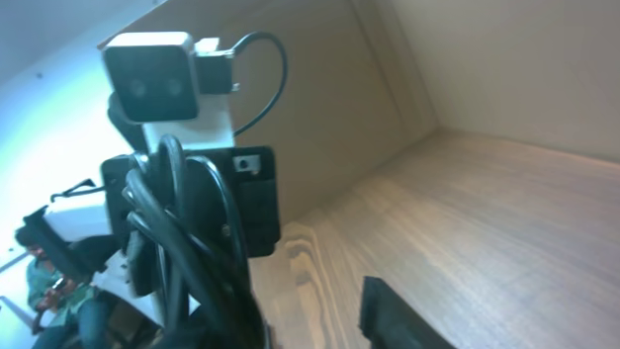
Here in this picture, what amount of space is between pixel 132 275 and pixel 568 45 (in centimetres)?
73.8

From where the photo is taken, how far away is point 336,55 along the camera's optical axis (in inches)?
39.01

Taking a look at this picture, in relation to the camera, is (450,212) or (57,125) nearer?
(450,212)

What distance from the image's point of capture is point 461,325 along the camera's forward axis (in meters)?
0.489

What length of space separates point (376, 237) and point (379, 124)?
1.401 feet

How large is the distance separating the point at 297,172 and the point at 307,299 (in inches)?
17.20

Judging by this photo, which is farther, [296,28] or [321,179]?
[321,179]

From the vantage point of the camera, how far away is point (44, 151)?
2199 mm

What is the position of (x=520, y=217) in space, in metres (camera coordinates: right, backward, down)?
(0.400, -0.607, 0.081)

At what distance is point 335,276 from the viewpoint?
734mm

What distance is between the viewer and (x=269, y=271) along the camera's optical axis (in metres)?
0.894

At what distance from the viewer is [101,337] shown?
1974 millimetres

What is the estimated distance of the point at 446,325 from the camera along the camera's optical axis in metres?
0.501

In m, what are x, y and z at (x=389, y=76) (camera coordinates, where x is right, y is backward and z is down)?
(0.252, -1.024, -0.313)

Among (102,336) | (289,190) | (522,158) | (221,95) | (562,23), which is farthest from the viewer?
(102,336)

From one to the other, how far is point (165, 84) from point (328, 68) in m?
0.879

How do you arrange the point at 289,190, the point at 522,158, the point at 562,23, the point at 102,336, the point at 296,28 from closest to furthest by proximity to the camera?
1. the point at 562,23
2. the point at 522,158
3. the point at 296,28
4. the point at 289,190
5. the point at 102,336

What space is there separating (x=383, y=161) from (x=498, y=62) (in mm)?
454

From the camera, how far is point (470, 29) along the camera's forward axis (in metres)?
0.742

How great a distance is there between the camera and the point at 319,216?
3.317 ft

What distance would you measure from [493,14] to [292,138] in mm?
609

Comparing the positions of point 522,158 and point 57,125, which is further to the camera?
point 57,125

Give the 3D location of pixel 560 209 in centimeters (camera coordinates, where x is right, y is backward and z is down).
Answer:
(45.1, -57.6, 6.2)
